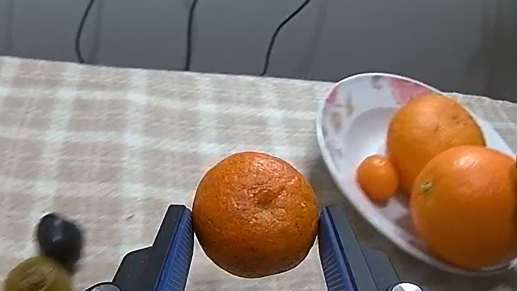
A tight bounding box around the dark fruit at [58, 234] must grow to also include the little orange fruit at [255, 207]. Which side edge has to be pushed outward, the right or left one?
Answer: right
If the image were rotated by 180 degrees, would the little orange fruit at [255, 207] lie to the left or right of the dark fruit at [58, 234]?
Answer: left
If a sensor reports each object's distance from the lens in meters, which reading would be lower, the little orange fruit at [255, 207] or the dark fruit at [58, 234]?
Answer: the little orange fruit
